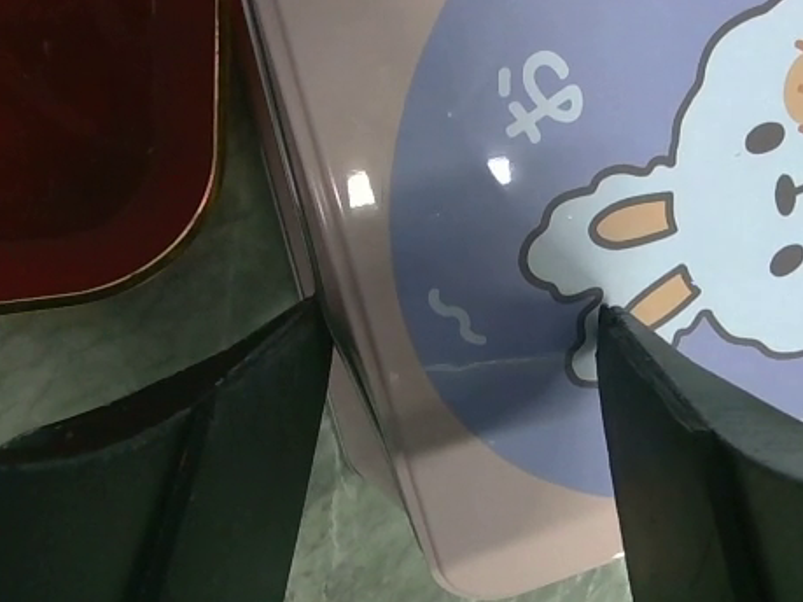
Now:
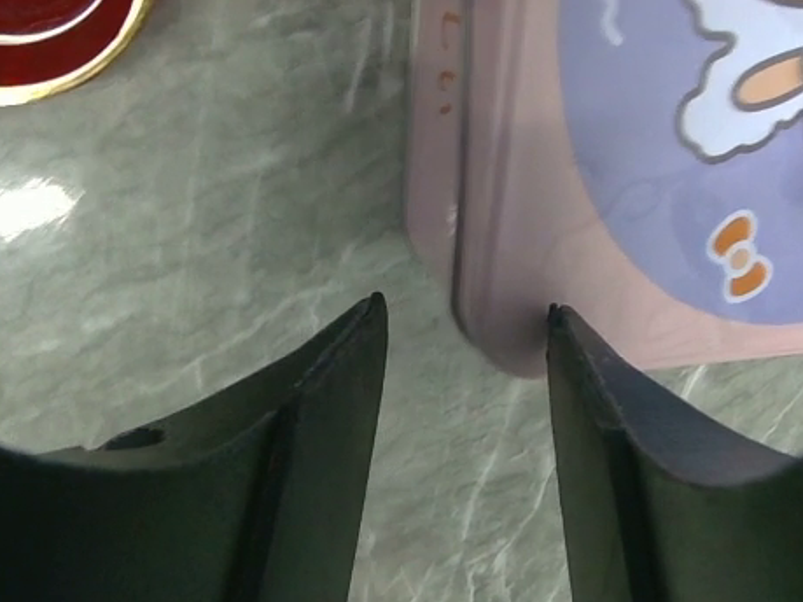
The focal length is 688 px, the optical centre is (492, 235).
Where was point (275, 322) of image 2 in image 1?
hidden
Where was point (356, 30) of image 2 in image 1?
hidden
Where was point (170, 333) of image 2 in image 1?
hidden
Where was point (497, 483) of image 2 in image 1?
hidden
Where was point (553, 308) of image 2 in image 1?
moved
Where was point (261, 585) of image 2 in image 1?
on the gripper
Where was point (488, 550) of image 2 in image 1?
out of view
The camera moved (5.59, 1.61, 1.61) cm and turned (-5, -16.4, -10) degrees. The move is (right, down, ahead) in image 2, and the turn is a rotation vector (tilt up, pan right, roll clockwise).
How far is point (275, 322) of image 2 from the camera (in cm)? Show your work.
In image 1: hidden, so can't triangulate
Depth by eye ≈ 19.2 cm
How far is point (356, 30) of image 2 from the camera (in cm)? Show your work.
In image 1: hidden, so can't triangulate
Depth by eye ≈ 17.0 cm
